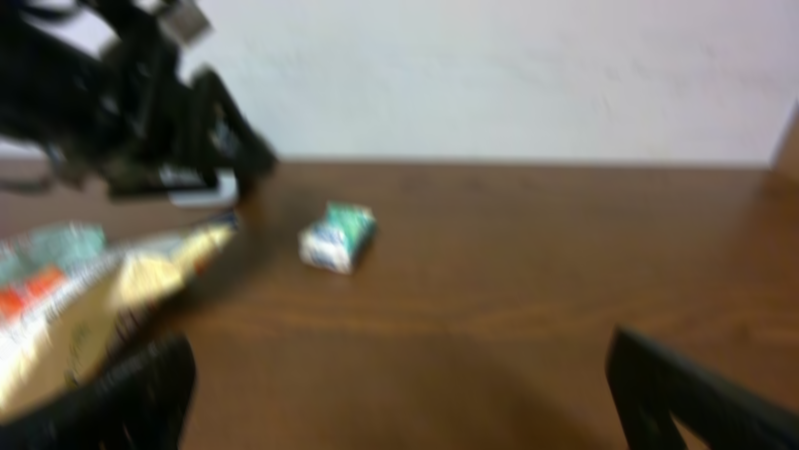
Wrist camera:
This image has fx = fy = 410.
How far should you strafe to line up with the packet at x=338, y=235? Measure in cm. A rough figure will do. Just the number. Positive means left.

5

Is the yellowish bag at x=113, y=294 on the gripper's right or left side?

left

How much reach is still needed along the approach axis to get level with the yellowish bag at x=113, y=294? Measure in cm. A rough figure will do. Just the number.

14

